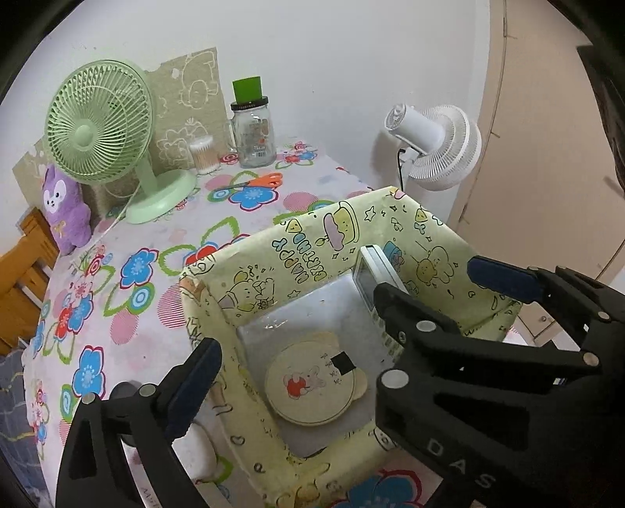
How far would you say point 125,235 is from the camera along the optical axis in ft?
1.115

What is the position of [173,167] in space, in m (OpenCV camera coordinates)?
(-0.339, -0.253, 0.460)

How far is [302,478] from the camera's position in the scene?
0.257ft

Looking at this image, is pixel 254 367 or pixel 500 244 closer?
pixel 254 367

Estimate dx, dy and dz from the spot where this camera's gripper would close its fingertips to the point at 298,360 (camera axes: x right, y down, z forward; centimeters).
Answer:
(-1.4, 3.7, 5.7)

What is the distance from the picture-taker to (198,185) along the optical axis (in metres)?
0.419

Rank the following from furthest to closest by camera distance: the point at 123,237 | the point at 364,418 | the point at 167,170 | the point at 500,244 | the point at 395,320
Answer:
the point at 500,244, the point at 167,170, the point at 123,237, the point at 364,418, the point at 395,320

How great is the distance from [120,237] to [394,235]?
460 millimetres

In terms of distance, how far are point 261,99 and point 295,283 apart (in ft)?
1.185

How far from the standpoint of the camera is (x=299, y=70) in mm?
429

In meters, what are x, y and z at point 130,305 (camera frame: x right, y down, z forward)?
(-0.244, 0.043, 0.245)

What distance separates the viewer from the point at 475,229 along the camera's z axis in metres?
1.037

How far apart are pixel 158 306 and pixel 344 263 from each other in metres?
0.224

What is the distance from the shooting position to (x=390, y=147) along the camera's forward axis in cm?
72.7

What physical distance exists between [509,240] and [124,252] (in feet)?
4.390

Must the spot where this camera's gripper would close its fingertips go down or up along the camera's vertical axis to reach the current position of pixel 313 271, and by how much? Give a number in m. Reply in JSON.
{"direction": "up", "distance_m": 0.036}

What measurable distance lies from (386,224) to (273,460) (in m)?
0.209

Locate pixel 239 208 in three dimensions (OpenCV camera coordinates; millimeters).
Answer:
(-118, -100, 352)

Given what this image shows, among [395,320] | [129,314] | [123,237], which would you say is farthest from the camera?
[123,237]

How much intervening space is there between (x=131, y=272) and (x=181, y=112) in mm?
369

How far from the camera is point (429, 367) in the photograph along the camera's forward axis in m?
0.060

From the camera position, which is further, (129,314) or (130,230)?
(130,230)

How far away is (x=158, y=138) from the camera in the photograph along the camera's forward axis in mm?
392

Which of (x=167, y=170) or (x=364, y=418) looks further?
(x=167, y=170)

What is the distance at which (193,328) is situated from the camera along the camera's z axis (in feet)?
0.391

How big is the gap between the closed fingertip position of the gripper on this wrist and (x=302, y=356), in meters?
0.069

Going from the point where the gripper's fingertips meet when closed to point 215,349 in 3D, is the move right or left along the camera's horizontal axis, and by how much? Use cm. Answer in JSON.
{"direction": "left", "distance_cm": 4.7}
